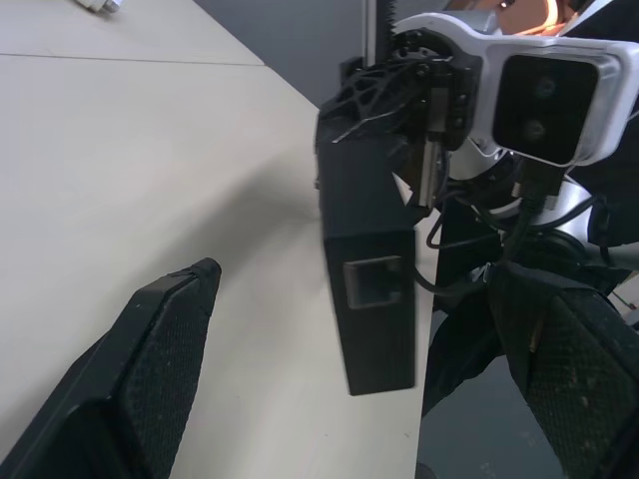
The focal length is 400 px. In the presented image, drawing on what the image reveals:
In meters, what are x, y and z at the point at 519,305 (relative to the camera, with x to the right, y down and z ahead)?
(0.043, 0.014, 0.084)

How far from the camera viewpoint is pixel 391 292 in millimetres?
86

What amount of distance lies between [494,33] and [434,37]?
0.160 feet

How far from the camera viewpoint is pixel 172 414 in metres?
0.072

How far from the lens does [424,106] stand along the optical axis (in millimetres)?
156

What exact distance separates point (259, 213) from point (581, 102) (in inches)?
9.43

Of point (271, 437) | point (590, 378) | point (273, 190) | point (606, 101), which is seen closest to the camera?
point (590, 378)

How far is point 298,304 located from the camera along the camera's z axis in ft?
0.899

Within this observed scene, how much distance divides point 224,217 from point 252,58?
0.406 meters

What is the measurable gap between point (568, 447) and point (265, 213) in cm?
28.4

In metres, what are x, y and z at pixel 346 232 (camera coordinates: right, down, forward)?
(0.006, -0.002, 0.080)

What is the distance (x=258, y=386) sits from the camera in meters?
0.208

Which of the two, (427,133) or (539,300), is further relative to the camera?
(427,133)

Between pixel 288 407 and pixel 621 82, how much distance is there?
201 millimetres

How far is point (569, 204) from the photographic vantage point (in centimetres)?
32.7

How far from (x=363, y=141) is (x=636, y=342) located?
3.01 inches

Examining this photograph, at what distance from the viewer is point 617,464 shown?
2.39 inches

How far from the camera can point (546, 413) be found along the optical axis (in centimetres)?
7.5

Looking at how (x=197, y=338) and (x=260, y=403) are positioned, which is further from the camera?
(x=260, y=403)

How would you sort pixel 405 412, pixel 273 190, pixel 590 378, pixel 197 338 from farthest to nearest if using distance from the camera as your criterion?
pixel 273 190 > pixel 405 412 > pixel 197 338 > pixel 590 378

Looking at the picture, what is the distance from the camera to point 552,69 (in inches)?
5.39

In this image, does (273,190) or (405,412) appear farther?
(273,190)

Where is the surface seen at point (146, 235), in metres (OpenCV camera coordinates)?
(-0.104, -0.004, 0.236)
